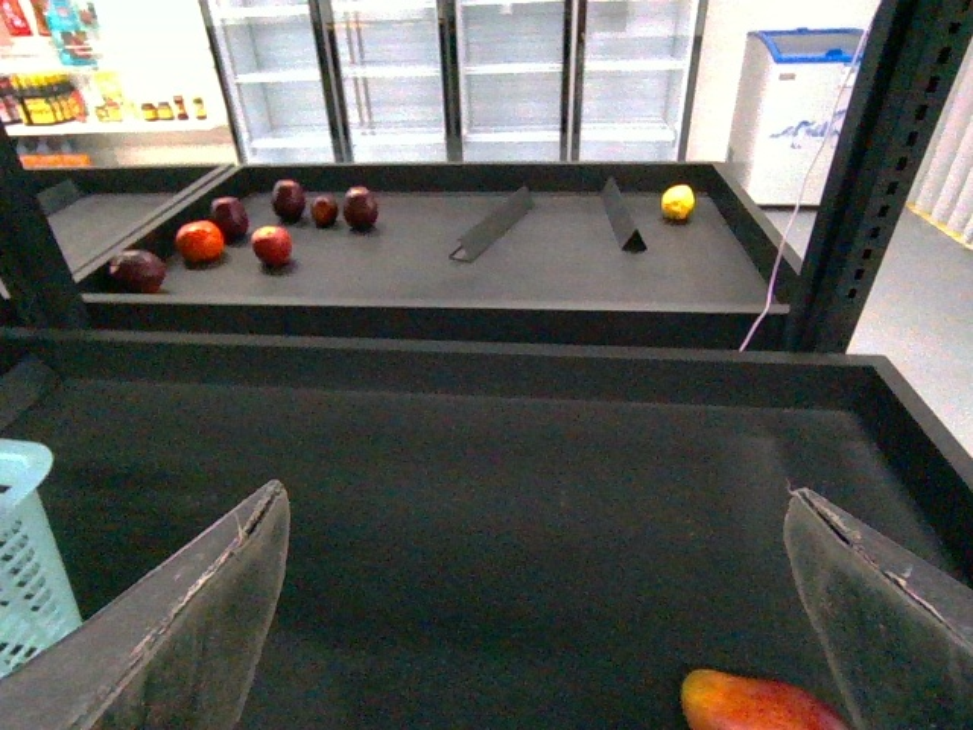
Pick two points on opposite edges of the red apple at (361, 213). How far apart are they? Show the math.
Actual size: about 9.7 cm
Endpoints: (361, 186), (361, 230)
Size in the image = 230 - 186 = 44 px
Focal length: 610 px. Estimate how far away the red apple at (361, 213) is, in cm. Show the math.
Distance from the camera = focal length * actual size / size in the image = 610 * 9.7 / 44 = 134.5 cm
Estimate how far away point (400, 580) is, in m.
0.576
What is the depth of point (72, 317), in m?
0.900
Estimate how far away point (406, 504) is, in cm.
65.9
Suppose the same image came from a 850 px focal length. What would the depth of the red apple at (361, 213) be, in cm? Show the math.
Distance from the camera = focal length * actual size / size in the image = 850 * 9.7 / 44 = 187.4 cm
